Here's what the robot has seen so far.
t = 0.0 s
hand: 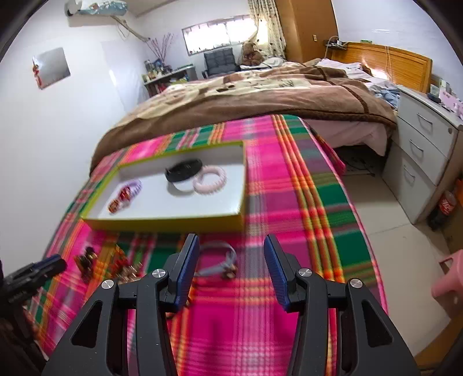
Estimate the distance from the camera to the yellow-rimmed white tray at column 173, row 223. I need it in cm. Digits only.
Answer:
19.2
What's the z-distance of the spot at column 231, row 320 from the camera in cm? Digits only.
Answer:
12.8
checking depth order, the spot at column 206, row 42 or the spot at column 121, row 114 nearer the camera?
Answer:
spot at column 121, row 114
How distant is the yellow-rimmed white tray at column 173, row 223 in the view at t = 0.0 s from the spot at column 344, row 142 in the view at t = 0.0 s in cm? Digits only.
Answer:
79.7
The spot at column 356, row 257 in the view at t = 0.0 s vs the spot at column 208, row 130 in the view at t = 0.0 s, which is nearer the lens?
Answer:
spot at column 356, row 257 in the view at t = 0.0 s
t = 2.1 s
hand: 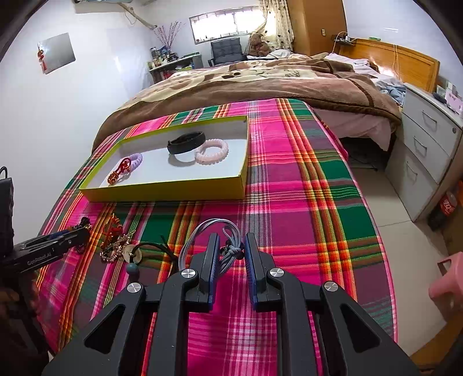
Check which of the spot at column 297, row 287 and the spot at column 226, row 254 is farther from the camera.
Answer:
spot at column 226, row 254
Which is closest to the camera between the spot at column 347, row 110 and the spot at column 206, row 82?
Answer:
spot at column 347, row 110
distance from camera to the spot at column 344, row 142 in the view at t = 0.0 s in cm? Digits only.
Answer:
66.4
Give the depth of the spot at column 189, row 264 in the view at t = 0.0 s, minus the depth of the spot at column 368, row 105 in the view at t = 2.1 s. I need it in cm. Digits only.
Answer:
-44.4
